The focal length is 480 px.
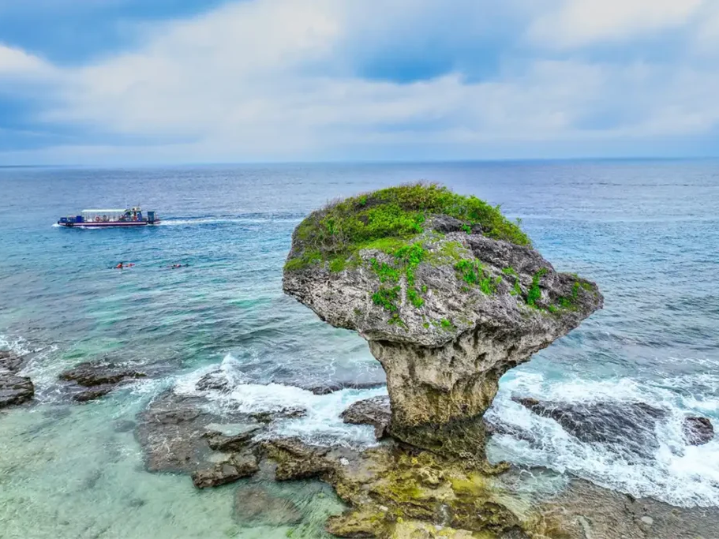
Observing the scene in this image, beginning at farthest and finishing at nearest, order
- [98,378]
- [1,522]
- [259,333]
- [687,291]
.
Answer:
[687,291]
[259,333]
[98,378]
[1,522]

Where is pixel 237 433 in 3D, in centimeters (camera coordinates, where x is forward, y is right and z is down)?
(2347, -600, 804)

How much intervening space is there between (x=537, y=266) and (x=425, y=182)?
7.68 m

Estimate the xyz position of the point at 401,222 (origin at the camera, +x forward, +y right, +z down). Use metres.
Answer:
(20.22, 1.76, -1.99)

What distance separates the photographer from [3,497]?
1961 centimetres

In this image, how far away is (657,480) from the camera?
20.2 metres

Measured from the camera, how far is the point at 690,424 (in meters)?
23.7

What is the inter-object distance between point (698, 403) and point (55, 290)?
52.1 metres

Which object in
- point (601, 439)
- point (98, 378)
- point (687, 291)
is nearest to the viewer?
point (601, 439)

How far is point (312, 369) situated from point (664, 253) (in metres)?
47.1

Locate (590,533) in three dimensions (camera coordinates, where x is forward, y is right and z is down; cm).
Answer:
(1744, 837, 957)

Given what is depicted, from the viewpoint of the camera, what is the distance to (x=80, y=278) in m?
50.7

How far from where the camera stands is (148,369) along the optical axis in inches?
1208

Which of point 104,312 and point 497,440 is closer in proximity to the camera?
point 497,440

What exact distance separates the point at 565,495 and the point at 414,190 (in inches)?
559

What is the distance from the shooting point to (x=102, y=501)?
19.6 meters

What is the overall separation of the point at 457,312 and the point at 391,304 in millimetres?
2432

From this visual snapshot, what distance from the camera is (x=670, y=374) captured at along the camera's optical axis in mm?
29315

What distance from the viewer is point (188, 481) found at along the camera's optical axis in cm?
2051

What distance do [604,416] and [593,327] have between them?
1364 centimetres

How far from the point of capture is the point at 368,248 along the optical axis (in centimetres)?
1908

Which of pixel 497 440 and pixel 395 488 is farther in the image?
pixel 497 440

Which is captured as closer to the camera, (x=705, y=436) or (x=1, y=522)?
(x=1, y=522)
